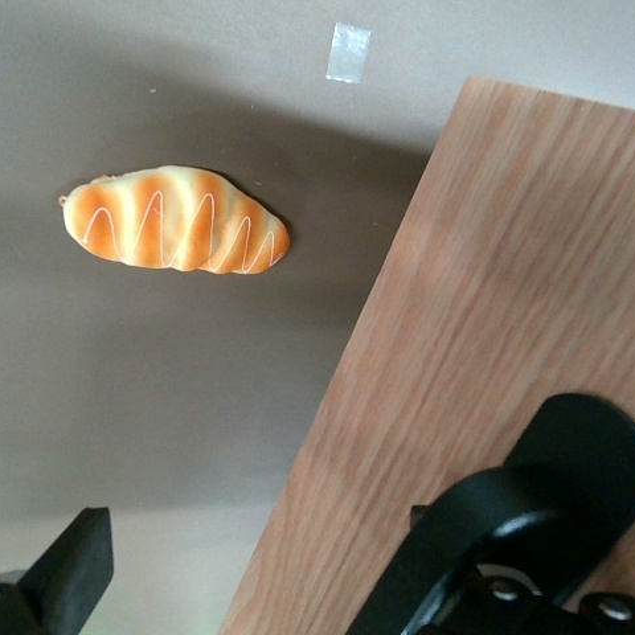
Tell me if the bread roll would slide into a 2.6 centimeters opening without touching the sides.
No
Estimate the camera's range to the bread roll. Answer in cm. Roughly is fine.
29
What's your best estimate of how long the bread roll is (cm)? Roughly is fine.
13
